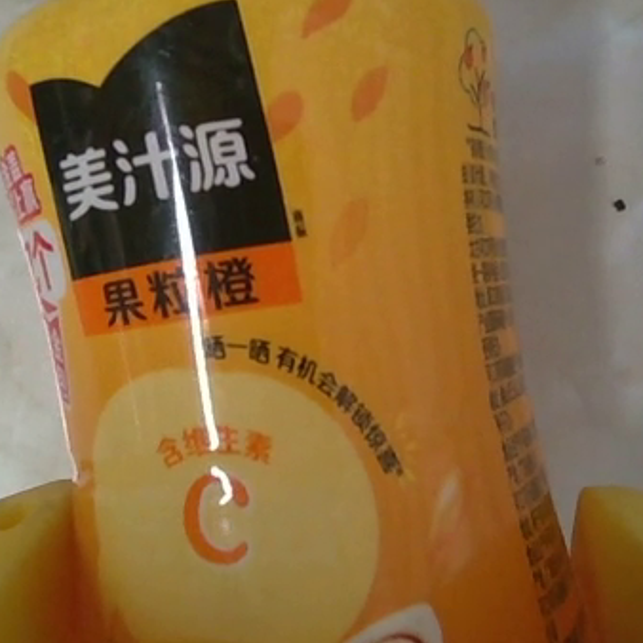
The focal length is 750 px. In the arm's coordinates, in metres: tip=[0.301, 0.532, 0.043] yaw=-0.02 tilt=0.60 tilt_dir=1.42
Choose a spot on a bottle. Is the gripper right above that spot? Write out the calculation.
Bottle: at (280, 305)
Going straight down, the gripper lands at: (342, 519)
Gap right in the image ≈ -0.008 m
Gap up in the image ≈ 0.026 m
Image right, in the arm's axes = (cos(yaw), sin(yaw)) = (cos(-0.02), sin(-0.02)) = (1.000, -0.020)
Image up, in the arm's axes = (-sin(yaw), cos(yaw)) = (0.020, 1.000)
Move = gap right · image right + gap up · image up = -0.008 · (1.000, -0.020) + 0.026 · (0.020, 1.000) = (-0.007, 0.026) m
Target = tip + move = (0.301, 0.532) + (-0.007, 0.026) = (0.294, 0.558) m
Length of the move = √((-0.007)² + 0.026²) = 0.027 m
Lined up (within 0.02 m)? 0.027 ≥ 0.02, so no
